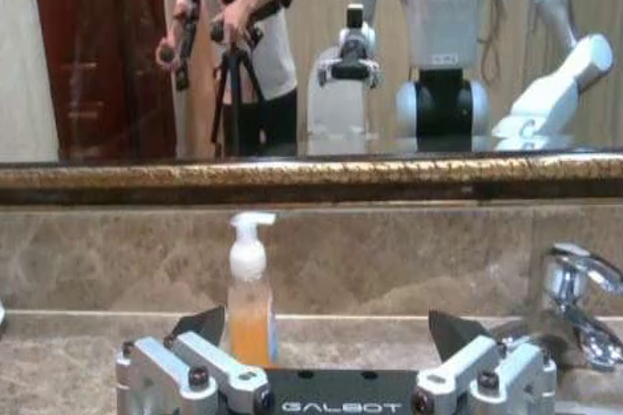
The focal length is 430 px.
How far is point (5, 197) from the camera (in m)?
0.60
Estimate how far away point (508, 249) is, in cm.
57.8
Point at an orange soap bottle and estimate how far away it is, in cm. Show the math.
Pixel: (250, 299)
Endpoints: (228, 288), (269, 288)
Size in the image = 269 - 228 = 41 px
True size ≈ 4.8 cm
Distance = focal length × true size / size in the image = 430 × 4.8 / 41 = 50.3 cm
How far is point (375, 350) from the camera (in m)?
0.56
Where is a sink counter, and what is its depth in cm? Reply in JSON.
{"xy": [9, 399], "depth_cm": 51.0}
